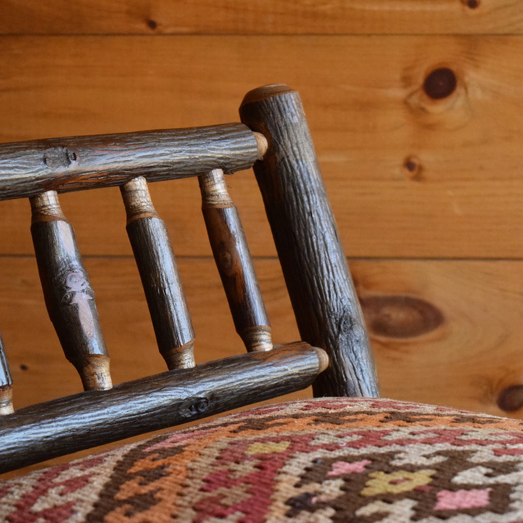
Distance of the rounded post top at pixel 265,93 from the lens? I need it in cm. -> Roughly 91.4 centimetres.
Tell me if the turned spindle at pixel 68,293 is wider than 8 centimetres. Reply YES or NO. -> NO.
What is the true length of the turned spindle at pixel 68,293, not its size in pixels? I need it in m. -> Roughly 0.153 metres.
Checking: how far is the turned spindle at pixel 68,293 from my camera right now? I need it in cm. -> Roughly 78.9 centimetres.
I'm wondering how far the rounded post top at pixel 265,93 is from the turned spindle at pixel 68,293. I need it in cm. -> Roughly 25.8 centimetres.
